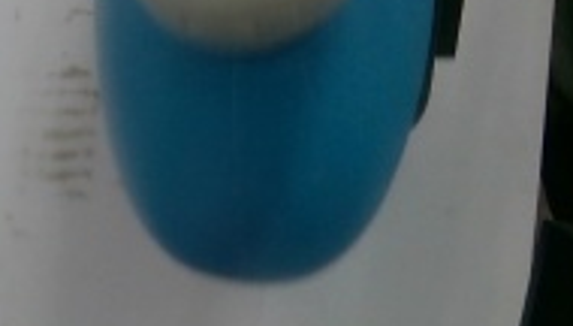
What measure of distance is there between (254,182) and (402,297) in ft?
0.827

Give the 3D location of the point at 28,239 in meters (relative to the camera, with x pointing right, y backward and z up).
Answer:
(-0.138, -0.332, -0.041)

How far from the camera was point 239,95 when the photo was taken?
0.309 ft

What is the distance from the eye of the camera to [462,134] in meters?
0.352

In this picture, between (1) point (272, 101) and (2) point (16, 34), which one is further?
(2) point (16, 34)

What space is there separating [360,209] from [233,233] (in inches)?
0.85

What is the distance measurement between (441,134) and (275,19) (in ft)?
0.914

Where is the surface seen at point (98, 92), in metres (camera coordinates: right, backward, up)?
(-0.102, -0.346, 0.039)

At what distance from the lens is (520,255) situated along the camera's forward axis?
13.59 inches

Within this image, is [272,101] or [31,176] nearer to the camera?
[272,101]

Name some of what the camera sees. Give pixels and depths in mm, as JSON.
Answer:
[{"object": "blue shoulder", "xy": [263, 143], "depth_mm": 99}]

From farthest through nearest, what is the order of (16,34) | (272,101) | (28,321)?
1. (16,34)
2. (28,321)
3. (272,101)

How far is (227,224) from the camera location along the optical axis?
4.24 inches

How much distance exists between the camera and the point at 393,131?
11.1cm

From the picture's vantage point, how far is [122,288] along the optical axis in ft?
1.084

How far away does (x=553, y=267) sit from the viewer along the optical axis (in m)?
0.093

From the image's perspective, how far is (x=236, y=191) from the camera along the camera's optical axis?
10.3cm

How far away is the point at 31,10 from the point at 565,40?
37.8 centimetres
